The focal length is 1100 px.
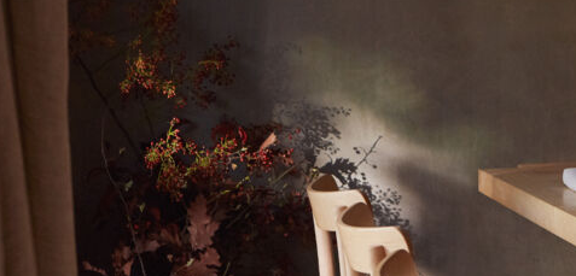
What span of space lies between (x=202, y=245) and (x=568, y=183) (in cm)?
146

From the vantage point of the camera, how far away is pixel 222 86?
407 centimetres

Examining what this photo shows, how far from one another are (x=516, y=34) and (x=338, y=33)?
2.20 feet

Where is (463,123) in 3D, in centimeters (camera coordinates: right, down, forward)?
(66, -6, 411)

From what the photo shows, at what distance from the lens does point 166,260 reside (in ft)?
12.9

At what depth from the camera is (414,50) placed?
4102 mm

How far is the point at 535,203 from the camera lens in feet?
7.99

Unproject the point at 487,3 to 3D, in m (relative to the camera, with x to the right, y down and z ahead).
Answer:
(0.75, -0.51, 4.09)

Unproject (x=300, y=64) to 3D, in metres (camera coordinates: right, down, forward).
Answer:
(0.05, -0.27, 4.09)

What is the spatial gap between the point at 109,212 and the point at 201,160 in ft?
1.29

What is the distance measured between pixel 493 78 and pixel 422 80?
0.27 m

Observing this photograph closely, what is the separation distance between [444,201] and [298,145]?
0.60 meters

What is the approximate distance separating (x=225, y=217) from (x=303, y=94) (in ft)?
1.88

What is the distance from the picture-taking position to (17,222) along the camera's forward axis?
851 mm

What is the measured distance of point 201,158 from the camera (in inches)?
149

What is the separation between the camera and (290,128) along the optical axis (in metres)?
4.08

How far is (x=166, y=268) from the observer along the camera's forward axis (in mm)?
3925

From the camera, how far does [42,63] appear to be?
0.92 m
